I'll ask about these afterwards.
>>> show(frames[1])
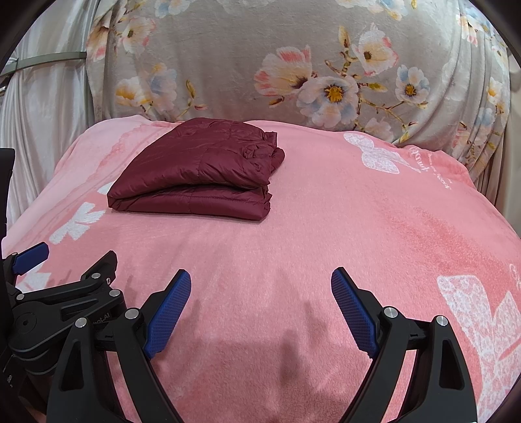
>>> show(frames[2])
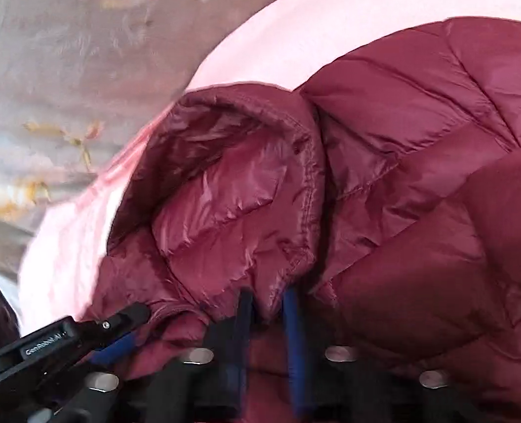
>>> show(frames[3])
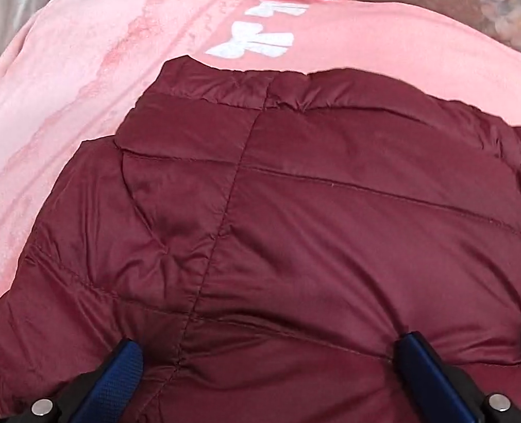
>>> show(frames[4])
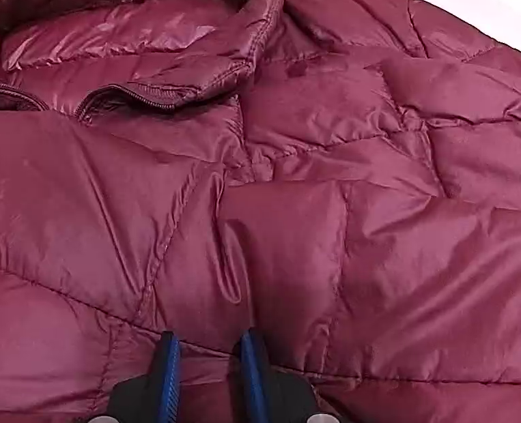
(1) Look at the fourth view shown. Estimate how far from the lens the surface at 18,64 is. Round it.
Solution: 23 cm
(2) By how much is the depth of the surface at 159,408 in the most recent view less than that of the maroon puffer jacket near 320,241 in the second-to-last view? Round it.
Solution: 4 cm
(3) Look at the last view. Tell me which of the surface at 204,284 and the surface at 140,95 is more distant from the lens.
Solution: the surface at 140,95
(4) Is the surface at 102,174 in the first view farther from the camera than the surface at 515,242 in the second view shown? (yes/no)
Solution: yes
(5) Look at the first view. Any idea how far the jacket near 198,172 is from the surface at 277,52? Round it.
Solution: 48 cm
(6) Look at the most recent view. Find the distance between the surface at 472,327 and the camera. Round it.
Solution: 10 cm
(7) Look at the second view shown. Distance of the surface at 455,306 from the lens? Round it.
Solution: 7 cm
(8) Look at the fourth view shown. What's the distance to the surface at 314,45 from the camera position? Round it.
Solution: 20 cm
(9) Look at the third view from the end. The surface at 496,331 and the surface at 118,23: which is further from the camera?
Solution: the surface at 118,23
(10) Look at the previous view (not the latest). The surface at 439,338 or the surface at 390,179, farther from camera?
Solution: the surface at 390,179
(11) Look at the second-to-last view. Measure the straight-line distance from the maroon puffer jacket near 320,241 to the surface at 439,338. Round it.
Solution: 6 cm
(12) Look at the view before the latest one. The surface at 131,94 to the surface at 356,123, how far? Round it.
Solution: 23 cm
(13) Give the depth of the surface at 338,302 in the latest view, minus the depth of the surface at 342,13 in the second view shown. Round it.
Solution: -7 cm
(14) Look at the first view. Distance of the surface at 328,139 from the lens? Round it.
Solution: 54 cm
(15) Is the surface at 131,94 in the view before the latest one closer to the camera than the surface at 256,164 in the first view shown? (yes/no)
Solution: no
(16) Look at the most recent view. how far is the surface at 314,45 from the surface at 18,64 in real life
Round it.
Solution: 19 cm
